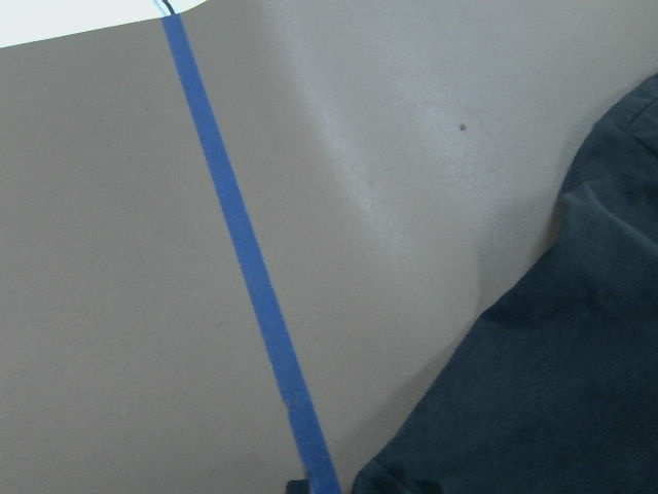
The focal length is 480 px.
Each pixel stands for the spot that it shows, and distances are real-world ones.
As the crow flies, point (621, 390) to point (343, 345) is 108 millimetres.
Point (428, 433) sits 172 millimetres from the camera.
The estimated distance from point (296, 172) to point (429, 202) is 63 millimetres.
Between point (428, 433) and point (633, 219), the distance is 137 millimetres.
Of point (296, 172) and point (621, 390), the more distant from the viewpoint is point (296, 172).
